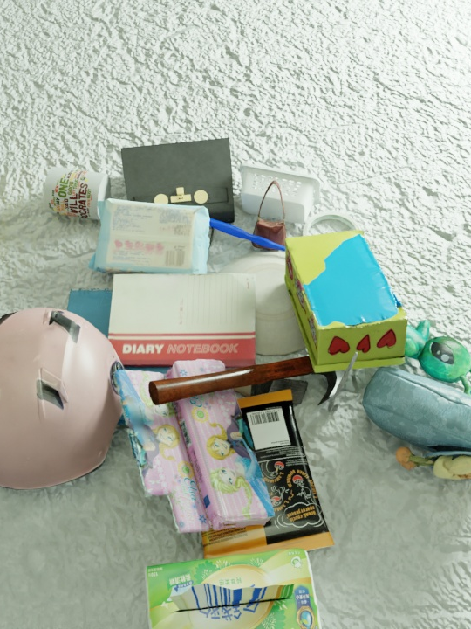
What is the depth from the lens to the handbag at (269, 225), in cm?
121.8
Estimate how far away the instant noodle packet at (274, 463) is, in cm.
103.8
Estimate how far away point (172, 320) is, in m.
1.134
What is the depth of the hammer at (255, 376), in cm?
105.4
